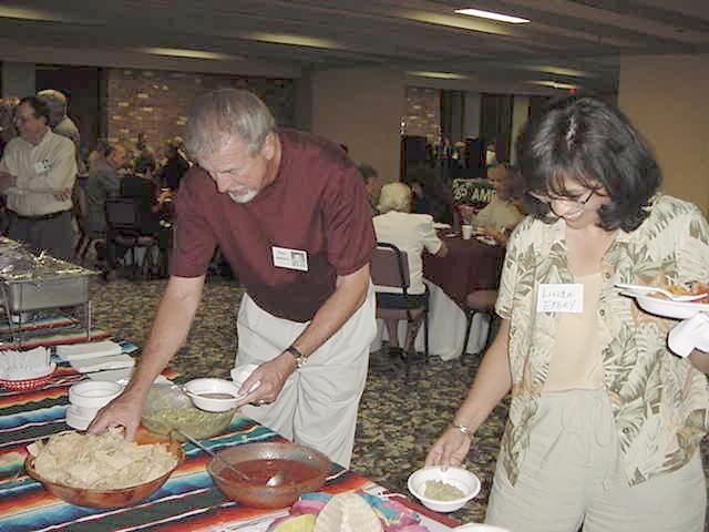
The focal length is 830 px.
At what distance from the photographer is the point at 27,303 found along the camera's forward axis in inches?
89.8

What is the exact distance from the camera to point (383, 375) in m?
4.25

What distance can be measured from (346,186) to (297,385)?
0.51 metres

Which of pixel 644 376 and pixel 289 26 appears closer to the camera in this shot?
pixel 644 376

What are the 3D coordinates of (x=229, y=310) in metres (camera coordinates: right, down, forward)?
(-0.83, 0.30, 5.50)

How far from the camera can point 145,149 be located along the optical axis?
8.38 meters

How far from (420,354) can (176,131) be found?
7.35 metres

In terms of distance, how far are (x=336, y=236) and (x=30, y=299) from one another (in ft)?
3.40

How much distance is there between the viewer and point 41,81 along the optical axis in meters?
10.6

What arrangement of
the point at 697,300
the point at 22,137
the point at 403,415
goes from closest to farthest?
the point at 697,300
the point at 403,415
the point at 22,137

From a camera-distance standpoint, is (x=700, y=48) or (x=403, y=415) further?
(x=700, y=48)

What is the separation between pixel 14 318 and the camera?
92.0 inches

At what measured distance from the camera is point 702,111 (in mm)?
7684

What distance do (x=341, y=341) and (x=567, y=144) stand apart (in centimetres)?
91

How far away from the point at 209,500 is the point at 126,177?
5.53m

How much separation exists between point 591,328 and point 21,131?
393 cm

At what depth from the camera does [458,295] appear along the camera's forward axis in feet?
14.7

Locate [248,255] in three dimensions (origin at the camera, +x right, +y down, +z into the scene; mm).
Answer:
(-229, -23, 1788)

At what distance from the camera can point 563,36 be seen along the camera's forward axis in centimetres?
691

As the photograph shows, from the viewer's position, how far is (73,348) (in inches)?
80.5

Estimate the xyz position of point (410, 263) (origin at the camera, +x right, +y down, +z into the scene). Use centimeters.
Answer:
(28, -1, 420)

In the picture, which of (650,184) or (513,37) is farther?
(513,37)

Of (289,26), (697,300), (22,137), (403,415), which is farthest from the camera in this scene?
(289,26)
